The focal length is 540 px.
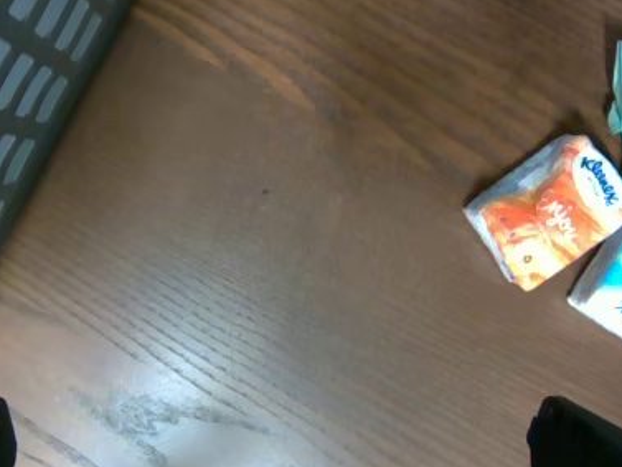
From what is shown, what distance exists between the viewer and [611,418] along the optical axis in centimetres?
32.0

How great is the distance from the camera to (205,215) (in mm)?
313

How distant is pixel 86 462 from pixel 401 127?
0.904 feet

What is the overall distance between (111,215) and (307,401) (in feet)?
0.528

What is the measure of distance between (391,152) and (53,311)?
8.76 inches

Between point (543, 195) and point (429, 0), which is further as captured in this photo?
point (429, 0)

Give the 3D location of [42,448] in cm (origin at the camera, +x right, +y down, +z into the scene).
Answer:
(-16.5, 13.2, 31.2)

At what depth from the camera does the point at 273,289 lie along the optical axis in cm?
31.5

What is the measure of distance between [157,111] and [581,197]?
236 millimetres

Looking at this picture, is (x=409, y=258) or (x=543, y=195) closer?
(x=543, y=195)

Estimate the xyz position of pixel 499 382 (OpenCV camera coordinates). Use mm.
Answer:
(108, 86, 319)

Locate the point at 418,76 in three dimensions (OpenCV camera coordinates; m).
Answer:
(0.061, -0.090, 0.315)

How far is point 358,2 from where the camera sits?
0.314 m

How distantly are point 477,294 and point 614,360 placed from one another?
8.7 cm

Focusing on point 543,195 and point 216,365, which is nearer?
point 543,195

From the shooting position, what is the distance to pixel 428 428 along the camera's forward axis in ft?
1.044

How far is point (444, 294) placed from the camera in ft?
1.041

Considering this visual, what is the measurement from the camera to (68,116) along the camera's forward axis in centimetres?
30.6

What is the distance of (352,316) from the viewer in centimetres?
31.6

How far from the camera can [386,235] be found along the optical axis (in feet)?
1.036

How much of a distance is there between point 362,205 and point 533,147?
0.103m
